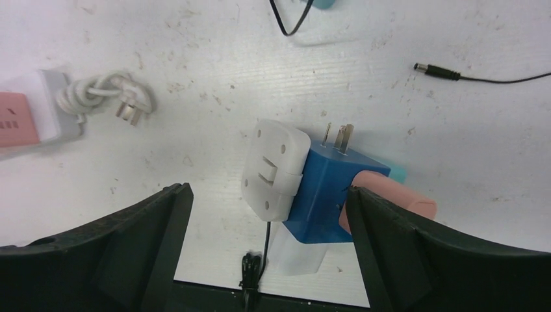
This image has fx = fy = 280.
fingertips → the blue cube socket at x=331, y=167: 45 mm
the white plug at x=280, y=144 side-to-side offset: right 8 mm
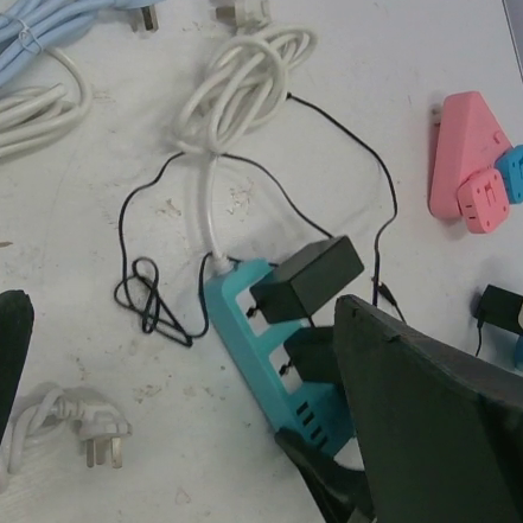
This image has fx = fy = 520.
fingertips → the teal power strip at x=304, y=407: 263 mm
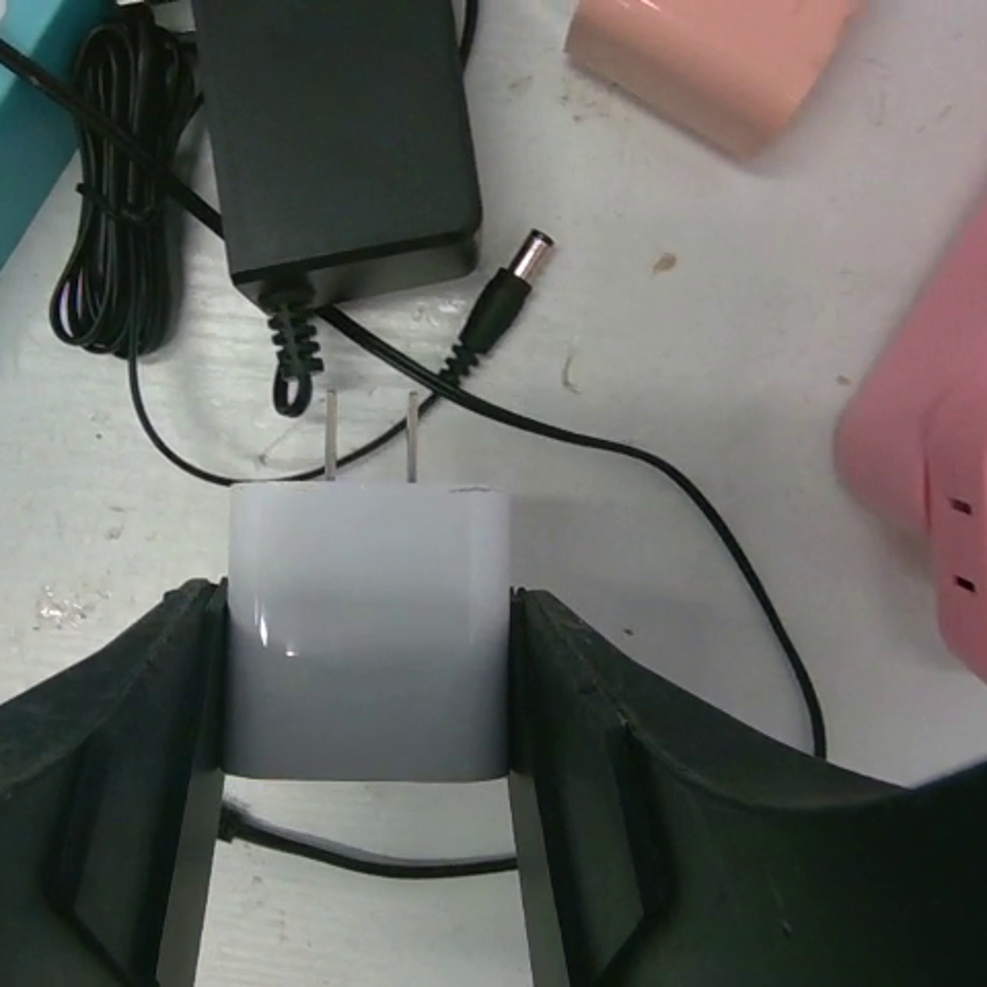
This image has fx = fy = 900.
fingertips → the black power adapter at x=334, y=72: 88 mm
